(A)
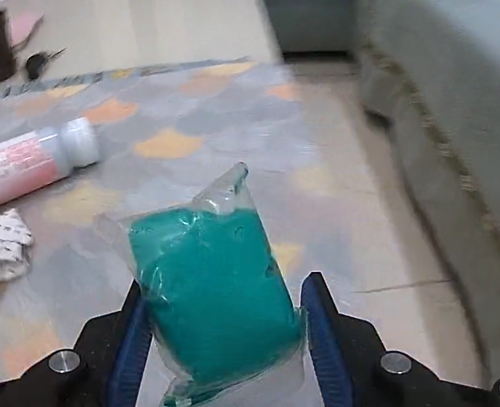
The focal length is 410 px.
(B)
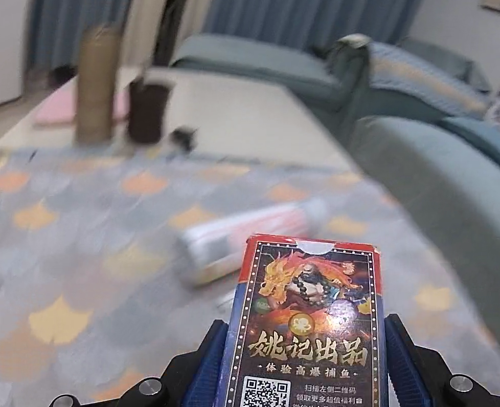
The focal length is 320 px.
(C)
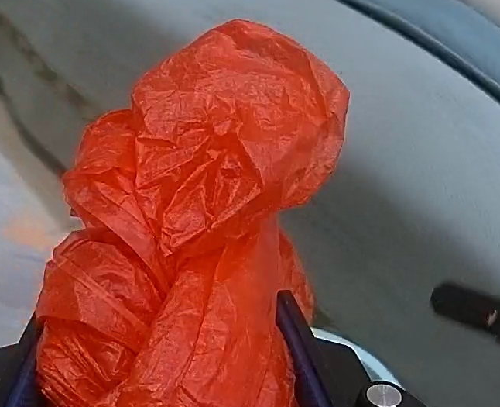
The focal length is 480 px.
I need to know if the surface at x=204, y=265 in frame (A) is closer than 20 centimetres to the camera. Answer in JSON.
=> {"answer": true}
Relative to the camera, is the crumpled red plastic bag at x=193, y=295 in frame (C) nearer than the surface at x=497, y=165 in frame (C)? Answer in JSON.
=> {"answer": true}
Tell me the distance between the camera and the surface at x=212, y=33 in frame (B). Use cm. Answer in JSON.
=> {"answer_cm": 193.8}
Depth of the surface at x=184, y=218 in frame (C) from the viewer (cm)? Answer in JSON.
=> {"answer_cm": 10.2}
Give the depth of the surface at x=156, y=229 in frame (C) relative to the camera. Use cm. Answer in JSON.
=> {"answer_cm": 10.1}
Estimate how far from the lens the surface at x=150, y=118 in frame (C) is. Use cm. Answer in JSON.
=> {"answer_cm": 11.4}
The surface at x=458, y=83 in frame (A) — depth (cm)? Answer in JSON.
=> {"answer_cm": 57.6}
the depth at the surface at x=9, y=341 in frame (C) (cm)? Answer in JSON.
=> {"answer_cm": 21.5}
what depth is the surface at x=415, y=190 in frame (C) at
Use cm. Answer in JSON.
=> {"answer_cm": 46.9}
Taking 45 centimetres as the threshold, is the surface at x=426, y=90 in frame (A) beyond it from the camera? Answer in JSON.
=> {"answer": true}
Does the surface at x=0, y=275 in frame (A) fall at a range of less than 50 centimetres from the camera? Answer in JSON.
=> {"answer": true}
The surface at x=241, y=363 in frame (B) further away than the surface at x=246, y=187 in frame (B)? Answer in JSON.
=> {"answer": false}
